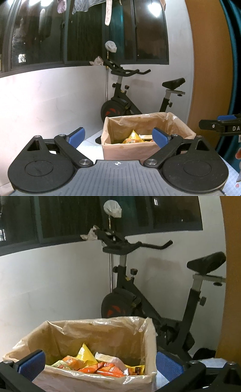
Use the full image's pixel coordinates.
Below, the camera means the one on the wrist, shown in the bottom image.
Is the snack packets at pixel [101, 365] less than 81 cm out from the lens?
yep
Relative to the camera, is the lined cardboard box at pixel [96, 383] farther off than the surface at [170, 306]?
nope
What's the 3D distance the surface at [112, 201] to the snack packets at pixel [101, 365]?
1598 mm
